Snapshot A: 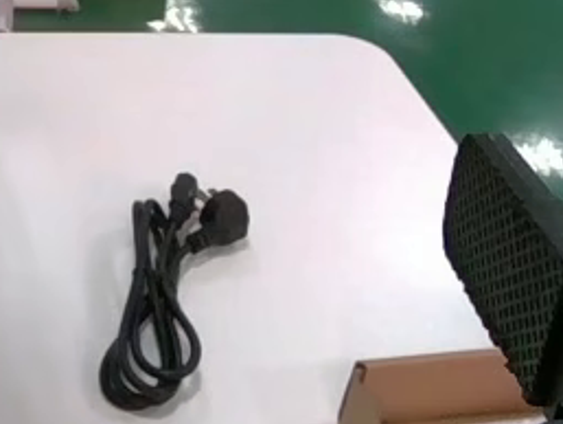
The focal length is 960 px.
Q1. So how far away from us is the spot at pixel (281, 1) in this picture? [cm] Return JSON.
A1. {"value_cm": 266.4}

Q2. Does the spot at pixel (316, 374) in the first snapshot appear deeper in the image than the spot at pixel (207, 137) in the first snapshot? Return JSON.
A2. {"value": false}

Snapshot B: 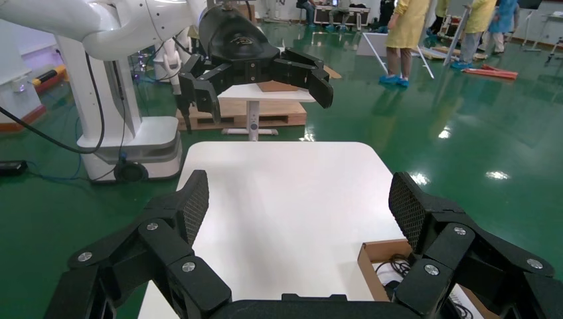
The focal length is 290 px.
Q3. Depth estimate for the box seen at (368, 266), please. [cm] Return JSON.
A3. {"value_cm": 50.7}

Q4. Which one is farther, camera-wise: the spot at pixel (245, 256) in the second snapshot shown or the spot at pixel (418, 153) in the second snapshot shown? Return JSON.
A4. {"value": "spot at pixel (418, 153) in the second snapshot shown"}

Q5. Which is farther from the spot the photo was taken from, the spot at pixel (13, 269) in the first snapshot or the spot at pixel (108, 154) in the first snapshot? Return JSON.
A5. {"value": "spot at pixel (108, 154) in the first snapshot"}

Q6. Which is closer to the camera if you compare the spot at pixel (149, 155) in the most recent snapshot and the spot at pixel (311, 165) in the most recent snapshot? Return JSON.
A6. {"value": "spot at pixel (311, 165) in the most recent snapshot"}

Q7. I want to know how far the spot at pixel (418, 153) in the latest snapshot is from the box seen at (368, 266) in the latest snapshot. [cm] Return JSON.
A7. {"value_cm": 211.0}

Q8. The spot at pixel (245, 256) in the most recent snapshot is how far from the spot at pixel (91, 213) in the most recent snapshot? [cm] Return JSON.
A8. {"value_cm": 148.8}

